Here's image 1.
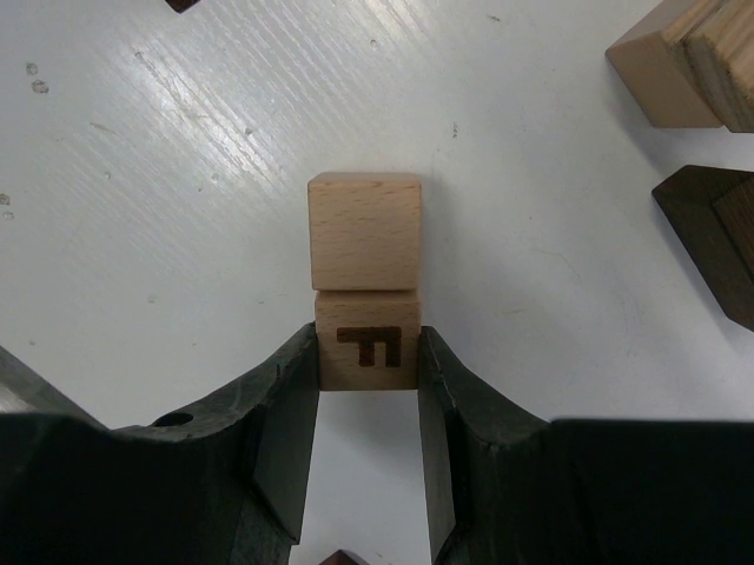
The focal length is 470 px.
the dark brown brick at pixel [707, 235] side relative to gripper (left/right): right
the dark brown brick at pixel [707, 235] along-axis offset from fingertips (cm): 2
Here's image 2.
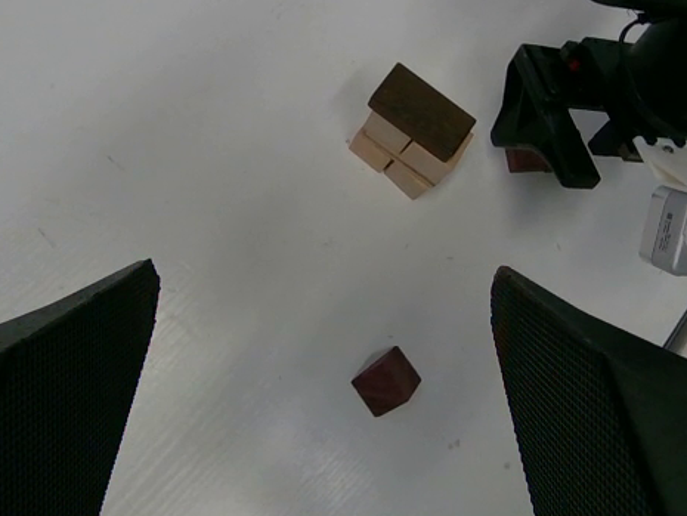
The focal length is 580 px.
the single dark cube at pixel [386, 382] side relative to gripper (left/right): right
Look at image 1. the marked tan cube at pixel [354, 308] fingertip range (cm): 2
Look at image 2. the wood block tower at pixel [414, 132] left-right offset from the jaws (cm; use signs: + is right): 5
